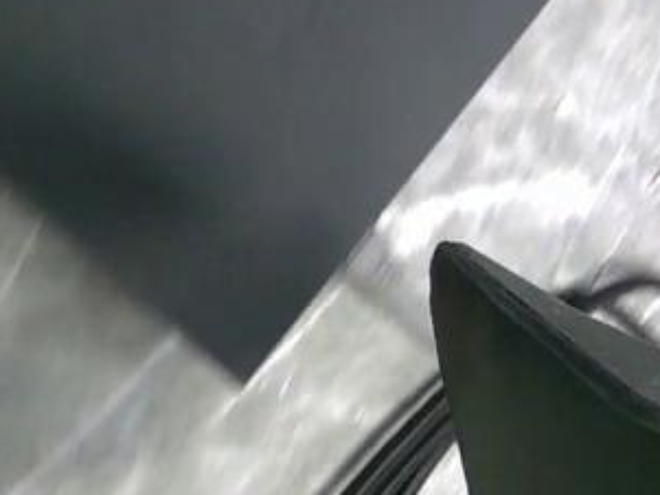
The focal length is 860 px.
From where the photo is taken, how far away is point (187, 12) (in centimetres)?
15.9

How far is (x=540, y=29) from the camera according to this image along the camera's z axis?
0.818 feet

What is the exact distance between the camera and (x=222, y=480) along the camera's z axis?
0.743 feet

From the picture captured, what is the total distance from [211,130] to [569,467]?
10.3cm

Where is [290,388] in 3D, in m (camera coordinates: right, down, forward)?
(-0.011, 0.037, 0.232)

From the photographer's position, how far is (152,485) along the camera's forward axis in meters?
0.209

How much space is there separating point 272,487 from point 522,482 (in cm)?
14.5

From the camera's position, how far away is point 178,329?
0.192 m

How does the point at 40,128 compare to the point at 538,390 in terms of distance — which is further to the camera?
the point at 40,128

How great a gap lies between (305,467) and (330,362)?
34 mm

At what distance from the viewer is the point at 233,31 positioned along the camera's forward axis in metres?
0.168

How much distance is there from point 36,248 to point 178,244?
31mm

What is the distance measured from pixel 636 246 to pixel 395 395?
13.6cm

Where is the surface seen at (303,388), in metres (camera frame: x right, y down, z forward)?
(-0.008, 0.037, 0.236)

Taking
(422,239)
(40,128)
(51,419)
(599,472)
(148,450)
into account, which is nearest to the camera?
(599,472)

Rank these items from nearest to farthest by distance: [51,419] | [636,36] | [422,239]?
1. [51,419]
2. [422,239]
3. [636,36]

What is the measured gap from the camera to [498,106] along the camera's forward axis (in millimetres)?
249

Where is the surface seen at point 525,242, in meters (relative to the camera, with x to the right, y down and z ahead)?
(0.062, -0.002, 0.288)

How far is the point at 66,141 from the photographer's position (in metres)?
0.152

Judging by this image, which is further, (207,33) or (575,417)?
(207,33)

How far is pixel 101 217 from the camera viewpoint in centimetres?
16.4

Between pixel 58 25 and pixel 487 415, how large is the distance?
9.4 centimetres

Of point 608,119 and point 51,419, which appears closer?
point 51,419
